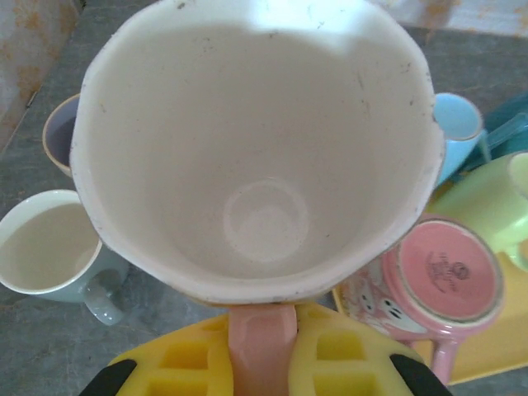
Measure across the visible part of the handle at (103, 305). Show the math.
Real span ≈ 3.9 cm
Opposite edges: (100, 273), (106, 324)
Apparent span = √((106 - 100)² + (324 - 273)²) = 51 px
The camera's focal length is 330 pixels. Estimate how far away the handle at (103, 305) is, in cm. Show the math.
Depth = focal length × real span / apparent span = 330 × 3.9 / 51 = 25.2 cm
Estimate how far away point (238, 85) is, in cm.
11.1
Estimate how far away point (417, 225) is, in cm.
23.4
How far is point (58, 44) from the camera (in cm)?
51.8
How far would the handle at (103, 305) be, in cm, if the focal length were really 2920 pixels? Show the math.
Depth = focal length × real span / apparent span = 2920 × 3.9 / 51 = 223.3 cm
